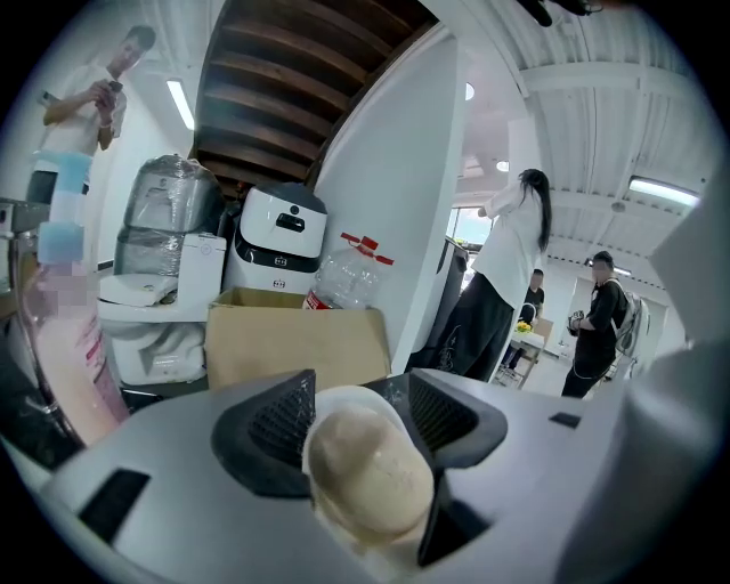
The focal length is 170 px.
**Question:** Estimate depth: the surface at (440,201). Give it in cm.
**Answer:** 52.7

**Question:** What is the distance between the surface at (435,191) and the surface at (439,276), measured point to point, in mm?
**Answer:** 597

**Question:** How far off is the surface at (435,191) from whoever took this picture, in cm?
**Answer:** 53.2

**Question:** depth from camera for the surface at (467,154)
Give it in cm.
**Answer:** 391.8

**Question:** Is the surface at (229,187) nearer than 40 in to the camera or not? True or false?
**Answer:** false

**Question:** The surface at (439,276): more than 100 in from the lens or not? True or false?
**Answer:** false

